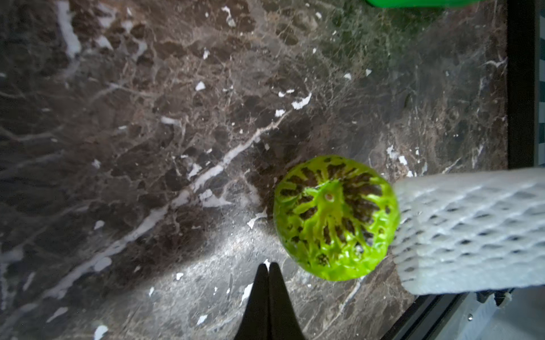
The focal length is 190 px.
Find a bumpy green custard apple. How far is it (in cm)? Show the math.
Position in the image: (335, 203)
Edge pixels: (295, 260), (375, 171)
Span in the image = √((375 - 295)² + (260 - 171)²) = 120 px
True span ≈ 6.4 cm
Depth = focal length · true span / span in the image = 190 · 6.4 / 120 = 10.1 cm
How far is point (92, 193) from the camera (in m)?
0.103
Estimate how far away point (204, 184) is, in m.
0.126
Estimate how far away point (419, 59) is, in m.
0.221
